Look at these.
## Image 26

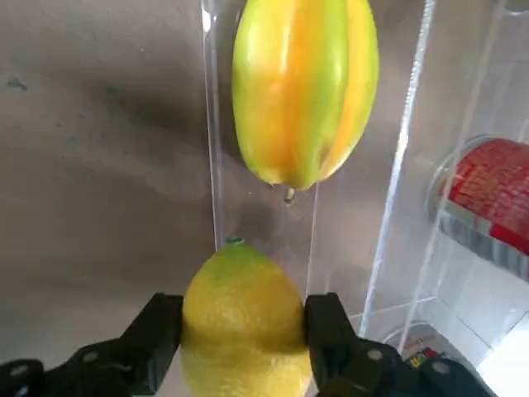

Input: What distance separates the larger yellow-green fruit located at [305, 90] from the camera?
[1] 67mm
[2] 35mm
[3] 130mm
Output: [3]
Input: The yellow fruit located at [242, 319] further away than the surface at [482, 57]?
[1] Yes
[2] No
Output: [2]
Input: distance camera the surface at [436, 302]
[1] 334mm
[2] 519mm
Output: [1]
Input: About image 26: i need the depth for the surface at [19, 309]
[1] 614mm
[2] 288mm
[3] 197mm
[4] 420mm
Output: [3]
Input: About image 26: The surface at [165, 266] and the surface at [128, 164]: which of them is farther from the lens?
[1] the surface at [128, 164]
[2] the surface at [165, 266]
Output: [2]
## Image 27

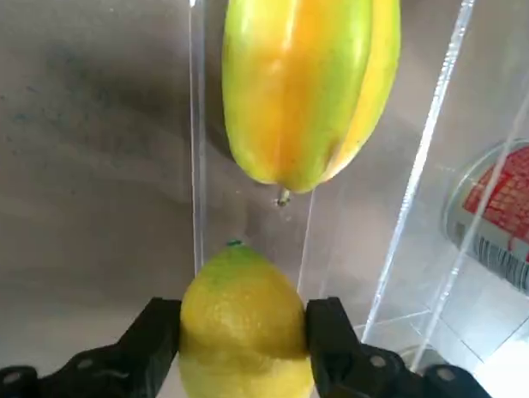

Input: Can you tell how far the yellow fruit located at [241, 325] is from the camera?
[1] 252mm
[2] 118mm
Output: [2]
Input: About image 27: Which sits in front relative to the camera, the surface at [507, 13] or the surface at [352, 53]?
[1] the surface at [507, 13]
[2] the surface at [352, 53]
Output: [2]
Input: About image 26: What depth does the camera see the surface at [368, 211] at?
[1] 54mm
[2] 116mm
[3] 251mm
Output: [3]
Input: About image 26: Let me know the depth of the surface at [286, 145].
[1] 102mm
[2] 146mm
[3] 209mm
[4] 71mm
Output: [2]
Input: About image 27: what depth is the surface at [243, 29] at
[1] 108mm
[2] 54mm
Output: [1]
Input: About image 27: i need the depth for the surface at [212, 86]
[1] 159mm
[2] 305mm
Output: [1]
